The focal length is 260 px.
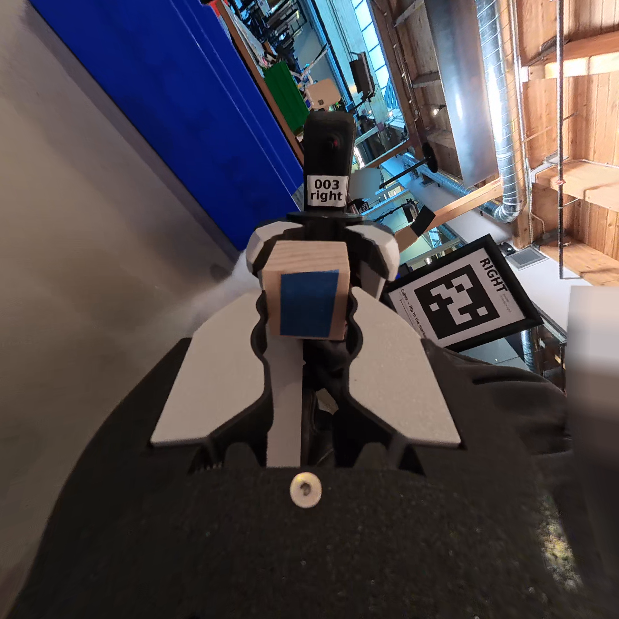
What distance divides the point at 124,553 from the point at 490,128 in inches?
190.08

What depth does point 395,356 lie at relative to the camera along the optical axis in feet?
0.278

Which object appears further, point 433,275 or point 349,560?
point 433,275

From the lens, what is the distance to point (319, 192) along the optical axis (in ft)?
0.834

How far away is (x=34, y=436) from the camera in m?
0.115

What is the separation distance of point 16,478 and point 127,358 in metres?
0.070

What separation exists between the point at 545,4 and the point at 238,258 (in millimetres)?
4515

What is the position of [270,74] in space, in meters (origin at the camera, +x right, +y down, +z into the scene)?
(-0.202, -1.199, 1.327)

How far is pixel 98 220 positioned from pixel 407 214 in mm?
3083

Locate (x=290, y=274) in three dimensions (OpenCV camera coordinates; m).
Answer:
(-0.008, -0.015, 0.115)

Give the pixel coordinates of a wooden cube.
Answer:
(309, 268)

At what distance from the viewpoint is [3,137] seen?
0.507 ft

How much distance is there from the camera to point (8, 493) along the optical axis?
10.2 centimetres

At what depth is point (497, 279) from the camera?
2.116ft

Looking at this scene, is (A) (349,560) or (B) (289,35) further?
(B) (289,35)

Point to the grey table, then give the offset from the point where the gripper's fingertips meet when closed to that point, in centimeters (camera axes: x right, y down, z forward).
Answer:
[67, 234], offset (-15.1, -3.7, 2.0)

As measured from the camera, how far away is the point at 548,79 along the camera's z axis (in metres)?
2.913

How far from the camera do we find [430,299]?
2.339ft

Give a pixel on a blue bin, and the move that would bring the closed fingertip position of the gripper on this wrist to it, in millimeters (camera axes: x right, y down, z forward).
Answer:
(167,100), offset (-133, -188, 103)

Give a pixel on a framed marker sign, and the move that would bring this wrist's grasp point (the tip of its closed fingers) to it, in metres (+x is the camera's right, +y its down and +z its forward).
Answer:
(462, 295), offset (0.401, -0.028, 0.535)

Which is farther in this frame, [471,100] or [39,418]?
[471,100]
